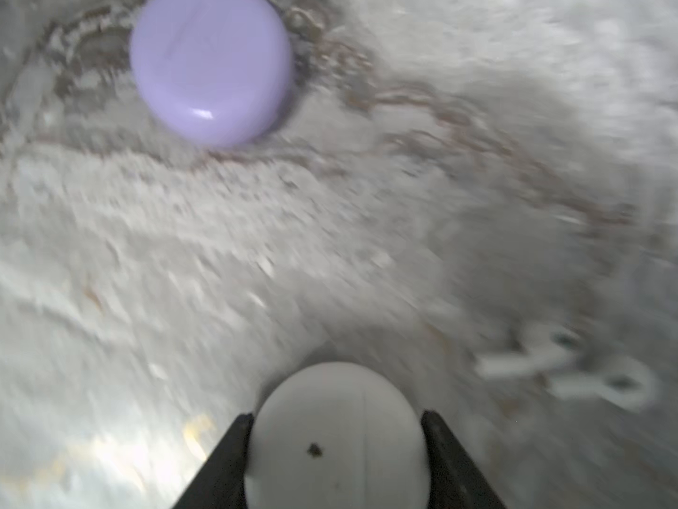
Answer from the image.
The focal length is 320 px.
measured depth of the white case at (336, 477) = 0.078 m.
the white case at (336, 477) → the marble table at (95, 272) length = 0.094 m.
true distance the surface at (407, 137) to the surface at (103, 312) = 0.117 m.
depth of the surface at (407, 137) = 0.117 m.
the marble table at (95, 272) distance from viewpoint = 0.102 m.
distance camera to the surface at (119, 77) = 0.110 m.
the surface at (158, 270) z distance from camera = 0.104 m.
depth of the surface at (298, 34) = 0.118 m.
